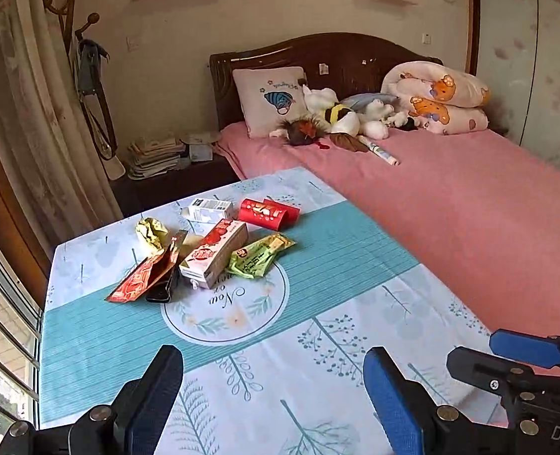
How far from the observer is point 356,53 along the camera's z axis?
5.526 ft

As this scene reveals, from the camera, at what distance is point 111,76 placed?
48.73 inches

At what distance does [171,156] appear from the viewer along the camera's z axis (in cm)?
133.5

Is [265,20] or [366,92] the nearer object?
[265,20]

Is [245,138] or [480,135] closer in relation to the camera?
[245,138]

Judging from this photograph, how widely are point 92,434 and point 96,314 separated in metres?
0.465

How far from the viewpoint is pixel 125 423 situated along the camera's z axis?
6.4cm

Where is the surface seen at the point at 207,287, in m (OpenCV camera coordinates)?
(-0.114, 0.093, 0.469)

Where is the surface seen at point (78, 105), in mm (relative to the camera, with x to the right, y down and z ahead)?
(-750, -501, 919)

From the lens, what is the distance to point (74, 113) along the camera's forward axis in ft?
2.900

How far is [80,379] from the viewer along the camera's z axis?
1.094 feet

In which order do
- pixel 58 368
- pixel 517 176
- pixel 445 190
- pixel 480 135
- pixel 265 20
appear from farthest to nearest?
1. pixel 480 135
2. pixel 265 20
3. pixel 517 176
4. pixel 445 190
5. pixel 58 368

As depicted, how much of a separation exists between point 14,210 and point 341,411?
0.999 m

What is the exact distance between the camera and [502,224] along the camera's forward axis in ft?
2.727

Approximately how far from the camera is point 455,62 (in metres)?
2.161

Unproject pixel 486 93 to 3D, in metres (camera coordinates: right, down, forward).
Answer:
(1.402, -0.986, 1.611)

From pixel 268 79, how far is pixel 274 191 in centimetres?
96.9

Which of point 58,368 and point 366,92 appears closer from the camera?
point 58,368

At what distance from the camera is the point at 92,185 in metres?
1.037

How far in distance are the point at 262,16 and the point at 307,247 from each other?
1534mm

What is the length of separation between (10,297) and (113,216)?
591mm

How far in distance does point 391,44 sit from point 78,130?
6.386 feet

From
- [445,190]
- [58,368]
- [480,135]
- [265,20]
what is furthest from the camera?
[480,135]
